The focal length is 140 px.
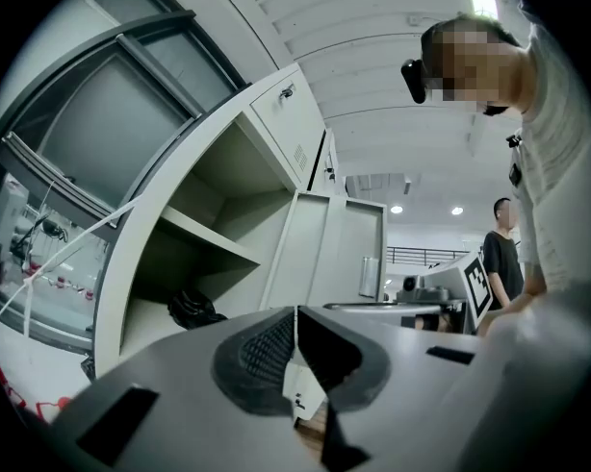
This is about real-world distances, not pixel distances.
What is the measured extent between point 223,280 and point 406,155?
202.7 centimetres

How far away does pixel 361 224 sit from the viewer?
34.9 cm

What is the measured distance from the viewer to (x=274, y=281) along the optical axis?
0.320 metres

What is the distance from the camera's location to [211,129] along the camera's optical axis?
16.9cm

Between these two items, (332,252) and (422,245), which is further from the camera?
(422,245)

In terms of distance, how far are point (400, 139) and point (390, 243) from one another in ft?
16.250

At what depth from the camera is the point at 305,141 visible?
42.6 cm

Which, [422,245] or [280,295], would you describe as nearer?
[280,295]

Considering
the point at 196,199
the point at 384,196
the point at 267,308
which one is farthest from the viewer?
the point at 384,196

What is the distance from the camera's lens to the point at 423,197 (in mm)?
3725

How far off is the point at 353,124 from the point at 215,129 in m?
1.750

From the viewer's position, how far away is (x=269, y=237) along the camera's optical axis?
15.40 inches

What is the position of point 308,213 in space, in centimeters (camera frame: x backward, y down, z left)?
(-37.7, -5.8, -3.4)

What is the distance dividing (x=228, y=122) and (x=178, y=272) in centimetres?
53.0

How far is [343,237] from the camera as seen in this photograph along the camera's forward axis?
0.341m

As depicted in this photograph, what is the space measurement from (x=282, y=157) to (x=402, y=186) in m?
4.965

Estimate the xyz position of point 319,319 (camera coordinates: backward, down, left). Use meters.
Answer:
(-0.082, 0.052, -0.015)

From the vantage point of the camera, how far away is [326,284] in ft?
0.981

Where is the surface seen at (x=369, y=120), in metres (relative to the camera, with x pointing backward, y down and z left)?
(-1.217, -1.234, -0.784)

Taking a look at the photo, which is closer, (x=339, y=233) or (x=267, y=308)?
(x=267, y=308)

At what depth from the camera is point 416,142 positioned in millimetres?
1169

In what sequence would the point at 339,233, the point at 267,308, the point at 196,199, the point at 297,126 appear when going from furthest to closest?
the point at 196,199 → the point at 297,126 → the point at 339,233 → the point at 267,308

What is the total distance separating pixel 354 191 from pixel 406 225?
288.4cm
